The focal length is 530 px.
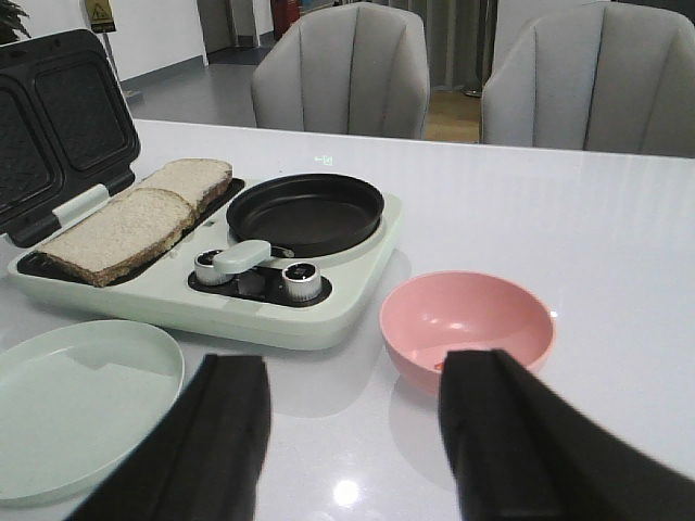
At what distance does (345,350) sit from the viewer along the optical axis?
1.554ft

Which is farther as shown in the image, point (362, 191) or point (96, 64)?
point (96, 64)

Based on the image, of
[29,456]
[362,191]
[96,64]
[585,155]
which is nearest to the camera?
[29,456]

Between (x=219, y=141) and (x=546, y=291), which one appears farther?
(x=219, y=141)

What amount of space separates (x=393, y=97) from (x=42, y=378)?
41.42 inches

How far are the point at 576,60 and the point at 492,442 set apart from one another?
4.306ft

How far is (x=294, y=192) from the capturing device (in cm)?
62.1

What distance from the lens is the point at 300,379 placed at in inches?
17.63

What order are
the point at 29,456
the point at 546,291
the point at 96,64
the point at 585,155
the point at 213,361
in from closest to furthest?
the point at 213,361 → the point at 29,456 → the point at 546,291 → the point at 96,64 → the point at 585,155

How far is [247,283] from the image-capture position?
1.527 ft

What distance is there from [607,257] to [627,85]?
2.562 ft

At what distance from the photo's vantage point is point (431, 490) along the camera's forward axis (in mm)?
354

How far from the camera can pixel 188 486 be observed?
7.2 centimetres

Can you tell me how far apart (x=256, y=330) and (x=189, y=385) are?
0.348 meters

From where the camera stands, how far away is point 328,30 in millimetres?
1385

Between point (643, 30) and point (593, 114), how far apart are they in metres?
0.193

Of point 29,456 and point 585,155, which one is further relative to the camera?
point 585,155

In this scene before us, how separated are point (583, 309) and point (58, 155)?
1.879 ft

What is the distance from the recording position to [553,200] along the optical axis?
0.706 meters

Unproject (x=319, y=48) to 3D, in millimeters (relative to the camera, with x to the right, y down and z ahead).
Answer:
(-83, -524, 1395)

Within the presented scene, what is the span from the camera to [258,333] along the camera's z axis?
1.456ft

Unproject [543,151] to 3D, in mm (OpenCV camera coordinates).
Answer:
(309, -157, 860)

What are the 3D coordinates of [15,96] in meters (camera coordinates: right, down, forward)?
(-0.342, -0.156, 0.546)
